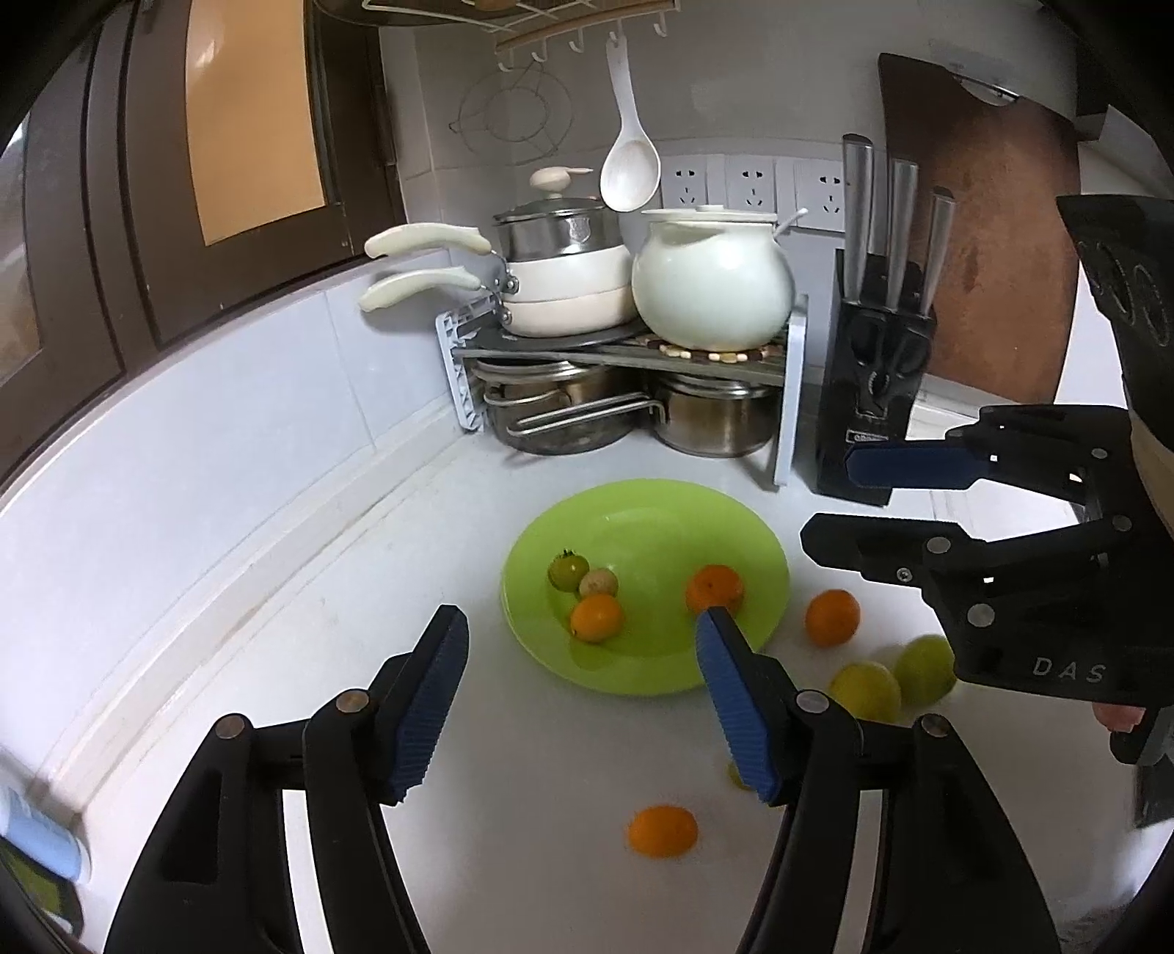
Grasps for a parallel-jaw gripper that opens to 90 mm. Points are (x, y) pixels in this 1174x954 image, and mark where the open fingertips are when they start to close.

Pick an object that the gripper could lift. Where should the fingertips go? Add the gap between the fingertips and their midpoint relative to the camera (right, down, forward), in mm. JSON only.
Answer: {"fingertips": [[611, 825], [715, 842]], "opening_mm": 58, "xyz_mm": [44, 181, 190]}

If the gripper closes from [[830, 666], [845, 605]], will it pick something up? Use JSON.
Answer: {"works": true}

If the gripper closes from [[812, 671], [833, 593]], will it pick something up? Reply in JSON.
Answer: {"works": true}

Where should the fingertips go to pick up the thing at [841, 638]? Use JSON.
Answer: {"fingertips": [[795, 632], [861, 631]]}

